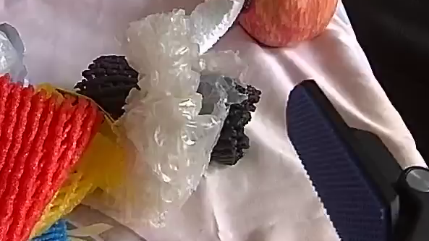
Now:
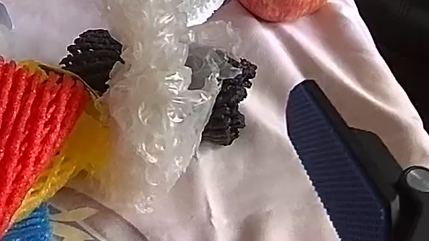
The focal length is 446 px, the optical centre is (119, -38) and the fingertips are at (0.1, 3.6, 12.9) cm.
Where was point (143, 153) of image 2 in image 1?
[158, 173]
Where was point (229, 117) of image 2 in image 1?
[236, 139]
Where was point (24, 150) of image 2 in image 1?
[42, 166]
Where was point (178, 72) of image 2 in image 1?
[190, 99]
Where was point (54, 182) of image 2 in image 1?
[72, 197]
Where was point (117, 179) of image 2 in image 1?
[133, 197]
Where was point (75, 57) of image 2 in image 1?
[90, 82]
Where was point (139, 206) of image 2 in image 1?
[153, 221]
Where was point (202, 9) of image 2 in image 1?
[208, 36]
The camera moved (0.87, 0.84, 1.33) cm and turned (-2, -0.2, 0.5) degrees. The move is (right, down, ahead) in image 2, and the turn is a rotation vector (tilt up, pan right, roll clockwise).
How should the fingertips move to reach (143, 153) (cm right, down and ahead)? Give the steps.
Same point in image 1: (158, 173)
Lens distortion: too large to triangulate
Estimated depth ≈ 16.7 cm
Right of the camera ≈ 0.9 cm
Down from the camera ≈ 7.7 cm
Offset = (right, down, depth) - fingertips = (0.9, 7.7, 16.7) - (0.1, 3.6, 12.9) = (0.8, 4.1, 3.8) cm
Between the fingers? no
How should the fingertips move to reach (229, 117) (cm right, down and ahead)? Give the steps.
Same point in image 1: (236, 139)
Lens distortion: too large to triangulate
Estimated depth ≈ 19.8 cm
Right of the camera ≈ 5.2 cm
Down from the camera ≈ 7.3 cm
Offset = (right, down, depth) - fingertips = (5.2, 7.3, 19.8) - (0.1, 3.6, 12.9) = (5.1, 3.7, 6.9) cm
Between the fingers? no
